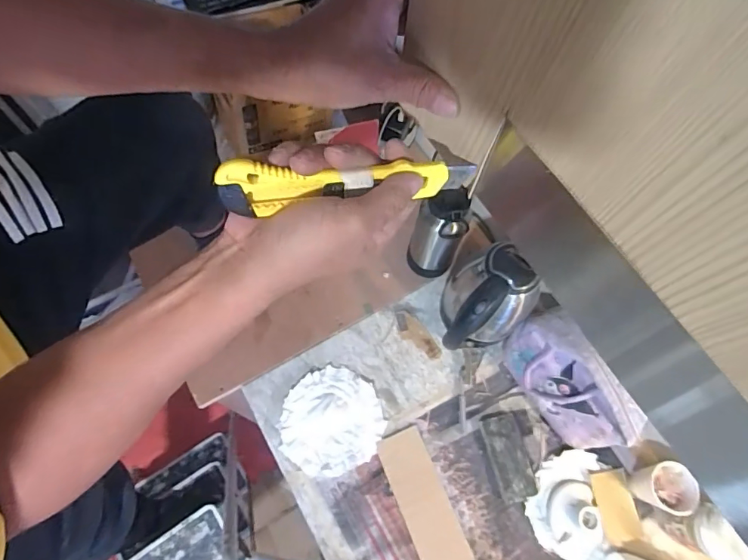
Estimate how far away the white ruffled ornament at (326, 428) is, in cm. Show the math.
Edge pixels: (330, 364), (330, 478)
Real size across the view ≈ 20.5 cm
Apparent size = 478 − 364 = 114 px
Focal length ≈ 460 px
Distance from the camera = focal length × real size / apparent size = 460 × 20.5 / 114 = 82.7 cm
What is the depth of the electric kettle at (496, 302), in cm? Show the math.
Edge pixels: (442, 343), (536, 272)
Real size across the view ≈ 20.7 cm
Apparent size = √((536 − 442)² + (343 − 272)²) = 118 px
Distance from the camera = focal length × real size / apparent size = 460 × 20.7 / 118 = 80.7 cm
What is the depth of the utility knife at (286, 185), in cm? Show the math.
Edge pixels: (213, 180), (471, 180)
Real size across the view ≈ 15.9 cm
Apparent size = 471 − 213 = 258 px
Distance from the camera = focal length × real size / apparent size = 460 × 15.9 / 258 = 28.3 cm
